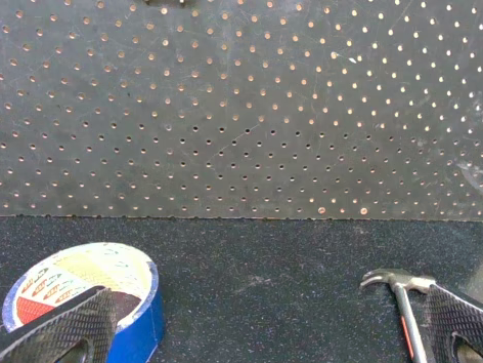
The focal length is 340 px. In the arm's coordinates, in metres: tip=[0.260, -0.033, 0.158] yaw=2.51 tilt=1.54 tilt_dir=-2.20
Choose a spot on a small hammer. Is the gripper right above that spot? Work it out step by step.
Small hammer: at (402, 297)
Where the gripper would land: below the picture
Offset right in the picture ≈ 0.125 m
Offset up in the picture ≈ 0.132 m
Picture right, in the arm's axes = (cos(yaw), sin(yaw)) = (cos(2.51), sin(2.51)) = (-0.807, 0.590)
Picture up, in the arm's axes = (-sin(yaw), cos(yaw)) = (-0.590, -0.807)
Move = offset right × picture right + offset up × picture up = 0.125 × (-0.807, 0.590) + 0.132 × (-0.590, -0.807) = (-0.179, -0.033) m
Target = tip + move = (0.260, -0.033) + (-0.179, -0.033) = (0.081, -0.066) m
Distance to move = √((-0.179)² + (-0.033)²) = 0.182 m
Lined up (within 0.02 m)? 0.182 ≥ 0.02, so no
